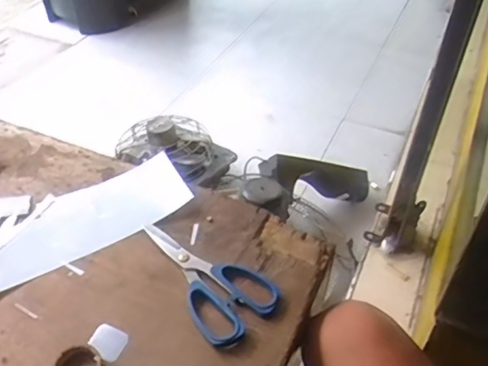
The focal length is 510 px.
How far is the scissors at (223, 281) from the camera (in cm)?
52.5
